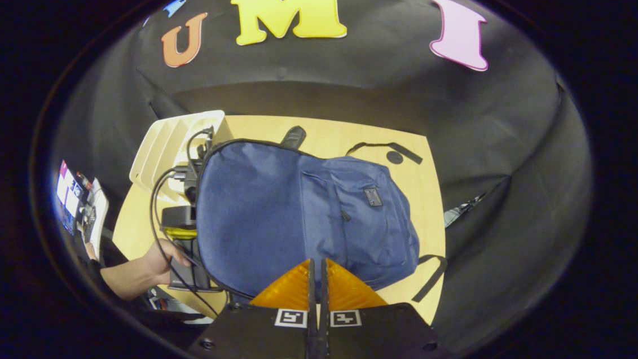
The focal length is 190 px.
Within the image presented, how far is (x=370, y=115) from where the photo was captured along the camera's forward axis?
0.549 metres

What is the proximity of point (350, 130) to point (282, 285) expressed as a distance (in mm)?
577

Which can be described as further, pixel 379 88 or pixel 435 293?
pixel 379 88

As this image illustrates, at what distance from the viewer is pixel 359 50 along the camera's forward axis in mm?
350

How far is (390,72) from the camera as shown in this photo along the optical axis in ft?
1.245

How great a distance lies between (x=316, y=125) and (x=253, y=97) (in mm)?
269

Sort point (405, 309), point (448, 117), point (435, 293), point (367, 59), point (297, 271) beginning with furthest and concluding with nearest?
point (448, 117), point (367, 59), point (435, 293), point (297, 271), point (405, 309)

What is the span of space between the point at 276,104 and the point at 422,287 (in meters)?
0.771

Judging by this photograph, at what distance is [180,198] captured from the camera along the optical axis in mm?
425

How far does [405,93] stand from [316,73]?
26.9 cm

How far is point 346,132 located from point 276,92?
0.939ft

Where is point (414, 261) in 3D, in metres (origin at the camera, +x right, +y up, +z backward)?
(0.192, -0.185, -0.292)

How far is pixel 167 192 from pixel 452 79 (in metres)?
0.857

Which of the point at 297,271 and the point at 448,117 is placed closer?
the point at 297,271

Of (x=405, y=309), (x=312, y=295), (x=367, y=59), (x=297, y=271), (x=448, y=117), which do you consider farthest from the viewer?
(x=448, y=117)

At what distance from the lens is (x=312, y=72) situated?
1.471ft

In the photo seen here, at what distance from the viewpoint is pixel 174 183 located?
0.314 meters

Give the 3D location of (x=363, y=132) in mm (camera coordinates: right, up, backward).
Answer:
(148, 179, -580)

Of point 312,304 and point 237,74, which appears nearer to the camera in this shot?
point 312,304

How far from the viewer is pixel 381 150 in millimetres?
533

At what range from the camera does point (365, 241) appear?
32.3cm

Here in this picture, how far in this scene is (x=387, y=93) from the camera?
1.462 ft

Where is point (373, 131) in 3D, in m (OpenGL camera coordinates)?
(0.185, 0.187, -0.584)
